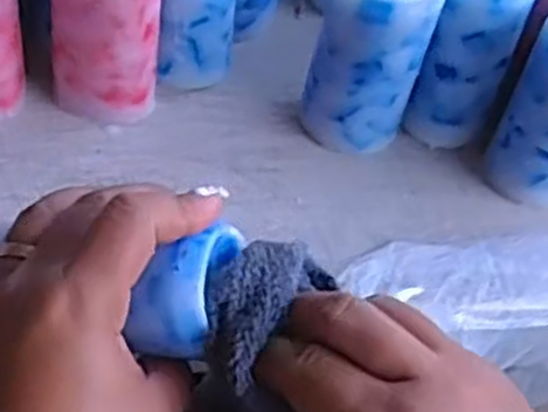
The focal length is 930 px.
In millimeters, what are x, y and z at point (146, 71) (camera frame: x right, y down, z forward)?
(-63, -66, 452)

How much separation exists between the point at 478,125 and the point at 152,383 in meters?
0.246

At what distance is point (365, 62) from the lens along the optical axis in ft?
1.427

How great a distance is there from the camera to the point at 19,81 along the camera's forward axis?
454 mm

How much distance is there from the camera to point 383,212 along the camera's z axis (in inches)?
18.27

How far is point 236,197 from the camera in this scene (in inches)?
17.71

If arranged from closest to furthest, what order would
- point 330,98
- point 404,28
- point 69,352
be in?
point 69,352, point 404,28, point 330,98

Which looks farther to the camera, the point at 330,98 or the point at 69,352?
the point at 330,98

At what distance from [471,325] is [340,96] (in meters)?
0.124

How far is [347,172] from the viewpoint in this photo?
1.561 ft

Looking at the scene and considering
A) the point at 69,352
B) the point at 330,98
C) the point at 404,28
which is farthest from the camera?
the point at 330,98

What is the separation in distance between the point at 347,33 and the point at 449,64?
5.9 cm

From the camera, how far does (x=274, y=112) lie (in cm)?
49.5

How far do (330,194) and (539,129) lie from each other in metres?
0.101

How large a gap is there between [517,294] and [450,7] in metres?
0.136

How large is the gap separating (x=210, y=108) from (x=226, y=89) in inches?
0.72

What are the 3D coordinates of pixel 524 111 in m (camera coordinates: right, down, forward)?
(0.116, -0.044, 0.447)

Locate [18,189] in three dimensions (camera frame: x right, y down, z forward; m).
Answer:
(-0.122, -0.008, 0.434)

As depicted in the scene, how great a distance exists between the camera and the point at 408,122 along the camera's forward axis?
1.603 feet

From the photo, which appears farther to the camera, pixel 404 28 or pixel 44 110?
pixel 44 110

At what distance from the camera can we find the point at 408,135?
49.6 cm

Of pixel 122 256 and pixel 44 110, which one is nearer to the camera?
pixel 122 256

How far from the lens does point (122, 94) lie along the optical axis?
45.5cm
